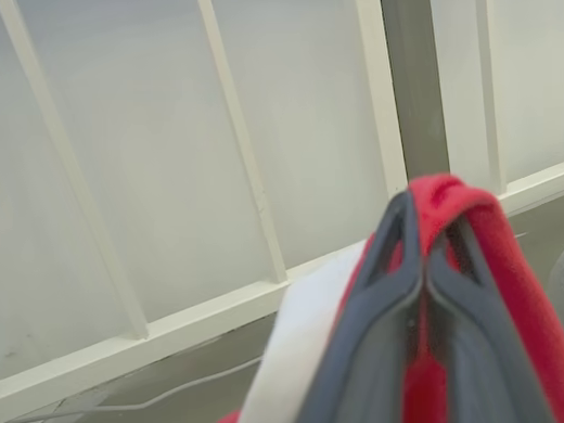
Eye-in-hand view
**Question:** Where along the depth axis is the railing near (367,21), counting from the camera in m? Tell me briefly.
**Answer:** Somewhere near 0.692 meters.

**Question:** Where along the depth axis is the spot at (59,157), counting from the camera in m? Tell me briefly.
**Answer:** Somewhere near 0.658 meters.

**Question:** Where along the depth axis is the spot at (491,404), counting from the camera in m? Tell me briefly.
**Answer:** Somewhere near 0.061 meters.

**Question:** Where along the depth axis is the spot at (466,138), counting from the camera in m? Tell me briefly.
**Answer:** Somewhere near 1.039 meters.

